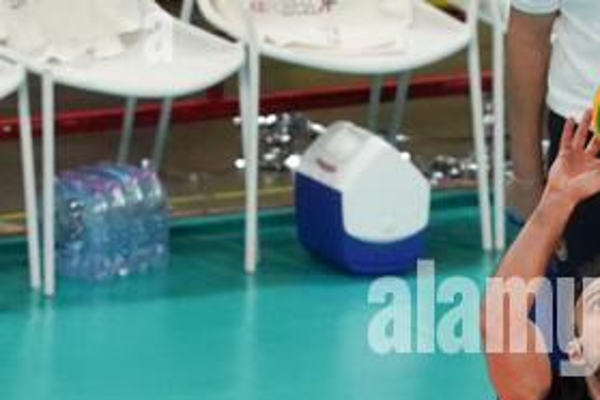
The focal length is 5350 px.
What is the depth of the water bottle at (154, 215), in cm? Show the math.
Edges: (149, 160), (152, 270)
Real size ≈ 35.7 cm
Size in the image = √((152 - 149)² + (270 - 160)²) = 110 px
Depth = focal length × real size / size in the image = 5350 × 35.7 / 110 = 1736.3 cm
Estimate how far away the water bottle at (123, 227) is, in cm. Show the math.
Edges: (121, 164), (121, 277)
Real size ≈ 36.3 cm
Size in the image = 277 - 164 = 113 px
Depth = focal length × real size / size in the image = 5350 × 36.3 / 113 = 1718.6 cm
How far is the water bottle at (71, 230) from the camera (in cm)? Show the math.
Edges: (71, 169), (71, 278)
Real size ≈ 34.7 cm
Size in the image = 278 - 169 = 109 px
Depth = focal length × real size / size in the image = 5350 × 34.7 / 109 = 1703.2 cm
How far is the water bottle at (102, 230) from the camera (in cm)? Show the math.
Edges: (108, 170), (96, 280)
Real size ≈ 35.1 cm
Size in the image = √((108 - 96)² + (280 - 170)²) = 111 px
Depth = focal length × real size / size in the image = 5350 × 35.1 / 111 = 1691.8 cm
